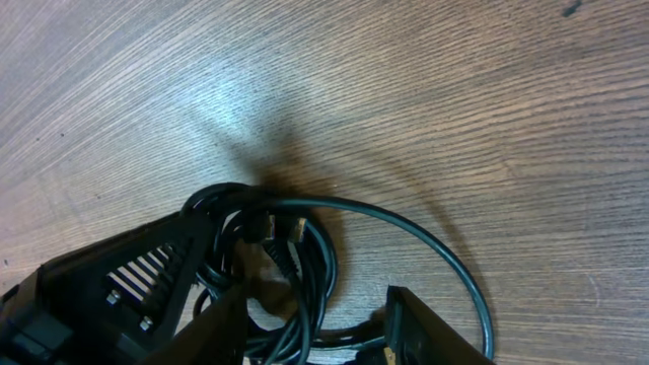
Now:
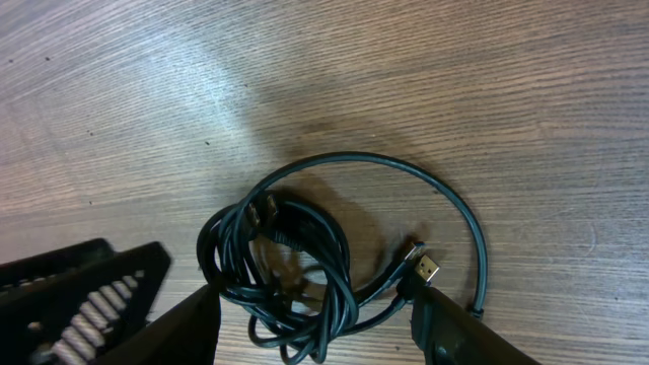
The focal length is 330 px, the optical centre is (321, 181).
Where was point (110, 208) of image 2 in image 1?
hidden
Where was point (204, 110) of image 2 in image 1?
[184, 169]
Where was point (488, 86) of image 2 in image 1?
[442, 126]
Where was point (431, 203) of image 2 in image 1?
[403, 254]
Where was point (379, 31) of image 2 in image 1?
[326, 82]
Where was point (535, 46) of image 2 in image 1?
[484, 79]
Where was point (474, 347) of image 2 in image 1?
on the gripper
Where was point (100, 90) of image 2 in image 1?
[102, 158]
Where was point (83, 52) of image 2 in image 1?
[88, 126]
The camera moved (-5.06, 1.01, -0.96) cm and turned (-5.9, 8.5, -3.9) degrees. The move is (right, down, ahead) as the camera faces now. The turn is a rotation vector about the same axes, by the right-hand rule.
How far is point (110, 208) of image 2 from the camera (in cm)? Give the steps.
Match in image 1: hidden, so can't triangulate
Depth by eye ≈ 29.0 cm
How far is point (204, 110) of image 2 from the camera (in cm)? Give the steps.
Match in image 1: (184, 169)
Lens distortion: small
Without the rotation = (184, 169) rotated by (5.9, -8.5, 3.9) degrees = (123, 120)
Disparity in x = 123 - 204 = -81 px
Pixels from centre = 123 - 321 = -198 px
Depth = (focal length · move right - pixels from centre · move ahead) / disparity = (330 · (-5.06) - (-198) · (-0.96)) / (-81) = (-1669.8 - 190.08) / (-81) = -1859.88 / (-81) = 23.0 cm
